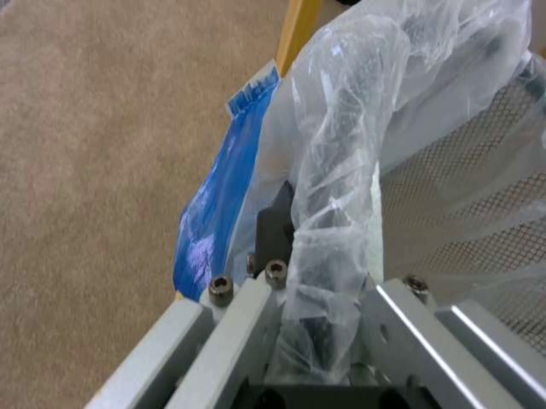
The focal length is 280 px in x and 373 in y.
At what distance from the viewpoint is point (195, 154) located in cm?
51.3

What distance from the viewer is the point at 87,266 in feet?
1.278

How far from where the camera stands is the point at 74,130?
464mm

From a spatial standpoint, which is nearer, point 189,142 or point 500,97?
point 500,97

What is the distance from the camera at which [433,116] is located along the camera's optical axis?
140mm

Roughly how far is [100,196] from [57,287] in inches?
4.54

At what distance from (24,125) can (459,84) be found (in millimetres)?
590

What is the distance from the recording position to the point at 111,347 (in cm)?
36.0

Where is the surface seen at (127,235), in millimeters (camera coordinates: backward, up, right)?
(-421, -34, -226)

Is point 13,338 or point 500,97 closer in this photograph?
point 500,97

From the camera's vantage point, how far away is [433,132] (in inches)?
5.78

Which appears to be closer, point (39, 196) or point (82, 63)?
point (39, 196)

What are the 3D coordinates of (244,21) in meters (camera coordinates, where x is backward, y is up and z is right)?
(-0.713, 0.358, -0.078)

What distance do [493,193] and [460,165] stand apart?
1.02 inches

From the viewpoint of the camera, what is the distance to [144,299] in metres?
0.394

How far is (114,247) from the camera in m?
0.409

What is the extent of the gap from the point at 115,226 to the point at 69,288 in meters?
0.086

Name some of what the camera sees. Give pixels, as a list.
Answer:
- clear liner (335,170)
